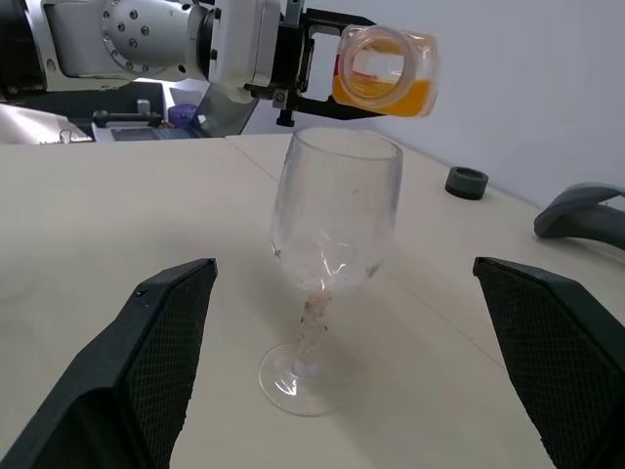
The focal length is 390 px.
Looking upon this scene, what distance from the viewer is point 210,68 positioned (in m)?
0.237

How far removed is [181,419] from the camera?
7.6 cm

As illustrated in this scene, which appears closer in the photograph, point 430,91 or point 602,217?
point 430,91

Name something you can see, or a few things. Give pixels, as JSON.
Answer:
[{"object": "small dark ring", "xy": [468, 180]}, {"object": "glass", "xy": [332, 225]}]

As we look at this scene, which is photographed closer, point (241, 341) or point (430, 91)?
point (430, 91)

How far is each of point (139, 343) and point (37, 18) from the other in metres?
0.272

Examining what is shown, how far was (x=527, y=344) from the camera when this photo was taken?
7.9cm

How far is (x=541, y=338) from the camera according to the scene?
0.246 feet

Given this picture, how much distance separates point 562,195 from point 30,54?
1.910ft

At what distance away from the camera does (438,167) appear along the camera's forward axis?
2.458 feet

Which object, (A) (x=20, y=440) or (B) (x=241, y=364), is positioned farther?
(B) (x=241, y=364)

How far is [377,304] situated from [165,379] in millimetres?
309

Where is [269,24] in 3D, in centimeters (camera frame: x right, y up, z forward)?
(-2.5, 12.2, 22.0)

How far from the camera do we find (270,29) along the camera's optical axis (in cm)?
22.2

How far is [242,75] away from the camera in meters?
0.229

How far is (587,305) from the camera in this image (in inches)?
2.78

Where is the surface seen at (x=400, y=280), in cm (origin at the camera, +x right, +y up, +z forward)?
(9.3, -4.8, 39.9)
